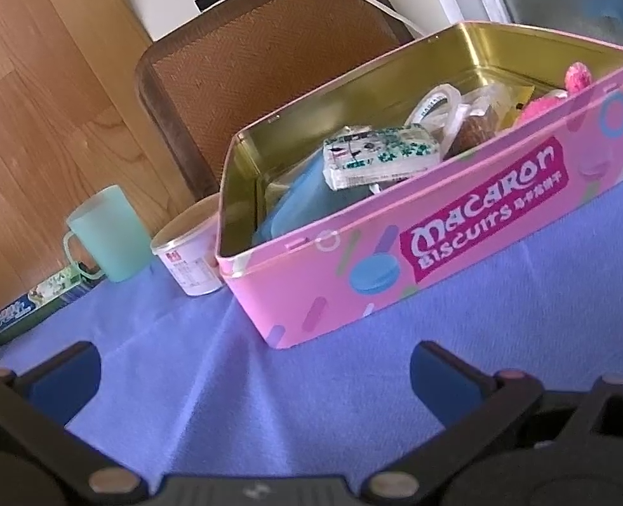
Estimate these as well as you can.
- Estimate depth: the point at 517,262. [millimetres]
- 248 mm
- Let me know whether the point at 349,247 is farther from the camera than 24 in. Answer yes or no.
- no
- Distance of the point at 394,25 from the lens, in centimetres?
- 60.8 cm
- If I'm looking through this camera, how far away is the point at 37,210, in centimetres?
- 58.3 cm
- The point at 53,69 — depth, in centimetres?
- 51.9 cm
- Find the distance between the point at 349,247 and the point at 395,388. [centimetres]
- 7.6 cm
